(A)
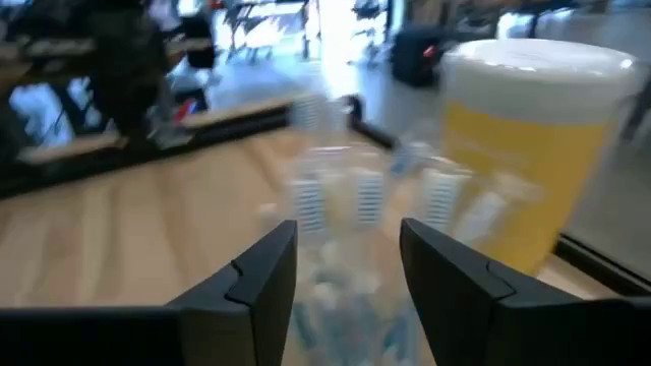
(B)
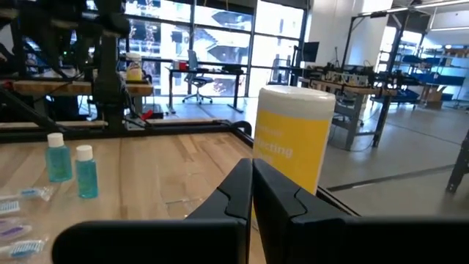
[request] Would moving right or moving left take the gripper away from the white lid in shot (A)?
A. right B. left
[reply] B
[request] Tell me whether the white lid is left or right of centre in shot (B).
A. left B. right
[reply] A
